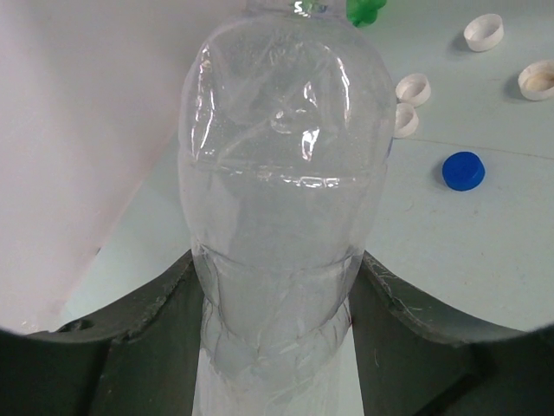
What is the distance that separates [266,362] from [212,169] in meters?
0.06

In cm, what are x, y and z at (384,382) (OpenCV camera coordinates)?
(2.8, 4.5, 9.5)

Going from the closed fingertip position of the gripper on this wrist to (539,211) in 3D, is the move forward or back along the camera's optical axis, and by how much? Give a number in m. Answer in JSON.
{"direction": "forward", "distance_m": 0.098}

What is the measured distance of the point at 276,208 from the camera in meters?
0.09

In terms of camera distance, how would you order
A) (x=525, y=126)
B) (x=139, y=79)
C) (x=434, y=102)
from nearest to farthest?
(x=525, y=126), (x=434, y=102), (x=139, y=79)

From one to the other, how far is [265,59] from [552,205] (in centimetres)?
24.9

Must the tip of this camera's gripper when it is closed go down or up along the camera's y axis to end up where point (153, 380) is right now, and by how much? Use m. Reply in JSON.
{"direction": "down", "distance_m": 0.018}

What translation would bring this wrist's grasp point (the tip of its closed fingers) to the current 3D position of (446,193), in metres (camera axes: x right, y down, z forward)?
(0.134, -0.030, 0.146)

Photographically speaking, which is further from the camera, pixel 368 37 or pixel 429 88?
pixel 368 37

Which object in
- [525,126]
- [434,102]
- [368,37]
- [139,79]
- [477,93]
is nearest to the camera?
[525,126]

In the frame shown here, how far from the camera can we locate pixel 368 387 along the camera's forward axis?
4.36 inches

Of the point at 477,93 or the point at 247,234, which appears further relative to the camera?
the point at 477,93

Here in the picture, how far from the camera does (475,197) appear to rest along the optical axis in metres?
0.28

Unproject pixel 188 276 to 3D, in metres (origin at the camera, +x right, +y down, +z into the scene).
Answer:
(-0.026, 0.020, 0.110)

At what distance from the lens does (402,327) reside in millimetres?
80

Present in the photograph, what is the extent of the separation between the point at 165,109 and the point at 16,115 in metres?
0.21

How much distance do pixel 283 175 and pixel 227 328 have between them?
0.05m

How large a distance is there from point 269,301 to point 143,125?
1.967 feet

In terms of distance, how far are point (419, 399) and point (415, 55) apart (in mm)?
385

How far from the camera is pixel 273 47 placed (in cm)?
8.7

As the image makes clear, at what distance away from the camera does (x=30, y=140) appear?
1.775 feet

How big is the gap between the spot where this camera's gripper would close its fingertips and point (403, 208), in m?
0.20

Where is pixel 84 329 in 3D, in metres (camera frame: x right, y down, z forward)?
(-0.036, 0.022, 0.069)

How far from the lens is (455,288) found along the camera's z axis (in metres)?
0.26

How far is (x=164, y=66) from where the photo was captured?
0.62 meters

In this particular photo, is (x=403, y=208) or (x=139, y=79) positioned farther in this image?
(x=139, y=79)

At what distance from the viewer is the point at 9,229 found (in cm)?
55.7
